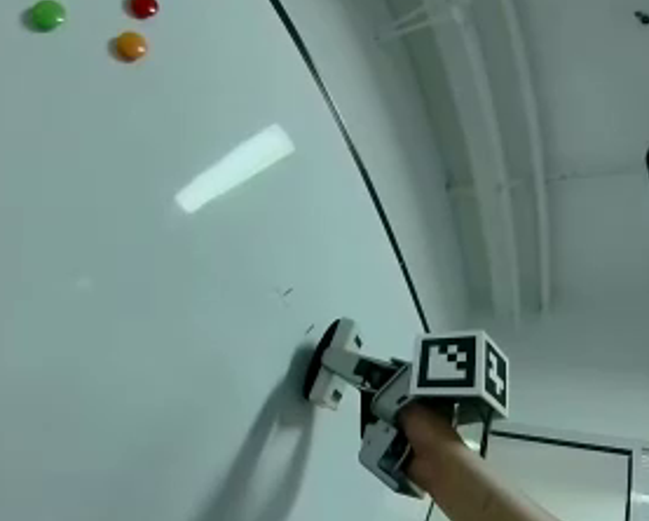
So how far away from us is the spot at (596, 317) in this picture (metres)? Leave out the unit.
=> 2.38
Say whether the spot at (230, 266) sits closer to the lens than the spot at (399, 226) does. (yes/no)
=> yes
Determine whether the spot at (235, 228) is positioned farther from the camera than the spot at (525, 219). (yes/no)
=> no
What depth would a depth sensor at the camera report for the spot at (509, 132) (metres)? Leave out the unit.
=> 2.09
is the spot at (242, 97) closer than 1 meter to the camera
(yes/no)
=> yes
